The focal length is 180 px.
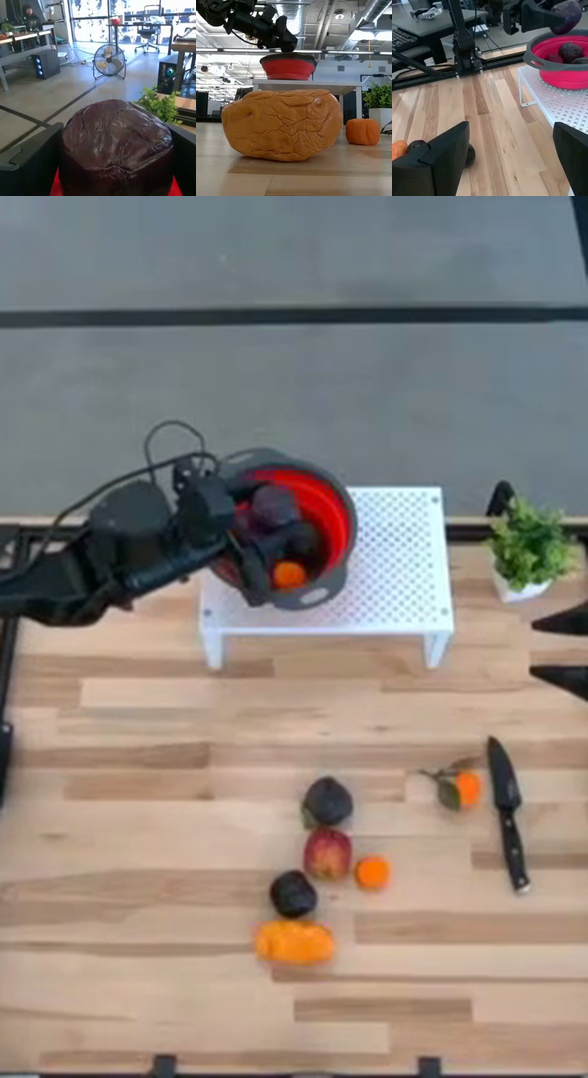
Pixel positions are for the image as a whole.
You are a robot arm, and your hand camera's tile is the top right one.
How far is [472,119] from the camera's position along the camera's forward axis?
563 millimetres

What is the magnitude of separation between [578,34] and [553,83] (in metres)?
0.167

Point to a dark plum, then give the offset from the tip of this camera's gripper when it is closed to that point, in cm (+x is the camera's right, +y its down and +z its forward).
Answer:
(567, 15), offset (13.2, -17.5, 21.8)

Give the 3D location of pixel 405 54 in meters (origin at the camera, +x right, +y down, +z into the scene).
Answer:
(-0.446, -0.229, 0.941)

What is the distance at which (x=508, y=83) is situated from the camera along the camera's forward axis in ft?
2.269

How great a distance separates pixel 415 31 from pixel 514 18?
32.78 inches

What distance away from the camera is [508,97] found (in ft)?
2.032

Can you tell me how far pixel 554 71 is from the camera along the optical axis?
12.75 inches

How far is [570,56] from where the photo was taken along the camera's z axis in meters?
0.407

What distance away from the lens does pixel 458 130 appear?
91 millimetres

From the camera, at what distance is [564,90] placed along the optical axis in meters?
0.379

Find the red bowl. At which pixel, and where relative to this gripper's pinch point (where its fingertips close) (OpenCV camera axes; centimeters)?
(576, 76), offset (15.3, -6.0, 22.3)

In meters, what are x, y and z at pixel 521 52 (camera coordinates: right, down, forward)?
(0.154, -0.222, 0.855)

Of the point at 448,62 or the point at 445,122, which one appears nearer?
the point at 445,122

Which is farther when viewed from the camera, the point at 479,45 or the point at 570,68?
the point at 479,45

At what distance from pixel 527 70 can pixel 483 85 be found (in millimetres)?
272

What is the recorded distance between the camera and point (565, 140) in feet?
0.292

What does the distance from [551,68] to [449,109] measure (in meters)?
0.406

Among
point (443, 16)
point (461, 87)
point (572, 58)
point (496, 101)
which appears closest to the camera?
point (572, 58)
